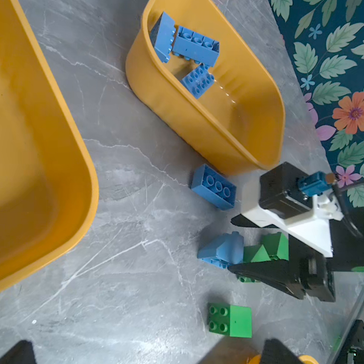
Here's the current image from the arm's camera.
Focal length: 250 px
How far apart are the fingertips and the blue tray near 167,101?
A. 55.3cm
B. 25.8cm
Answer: B
